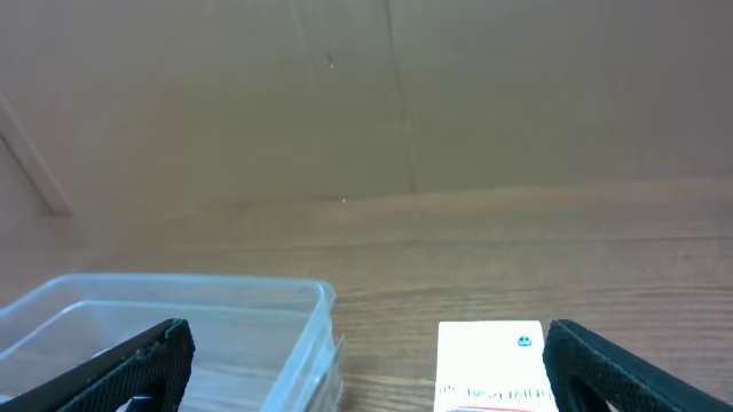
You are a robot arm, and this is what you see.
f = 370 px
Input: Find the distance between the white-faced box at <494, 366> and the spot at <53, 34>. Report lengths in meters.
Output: 0.873 m
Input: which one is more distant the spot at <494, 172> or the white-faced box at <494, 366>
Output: the spot at <494, 172>
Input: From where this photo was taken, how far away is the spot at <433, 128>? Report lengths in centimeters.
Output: 58.5 cm
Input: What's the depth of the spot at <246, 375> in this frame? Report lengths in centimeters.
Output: 34.8 cm
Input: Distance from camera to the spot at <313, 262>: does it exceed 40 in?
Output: no
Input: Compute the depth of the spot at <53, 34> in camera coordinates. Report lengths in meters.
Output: 0.663 m
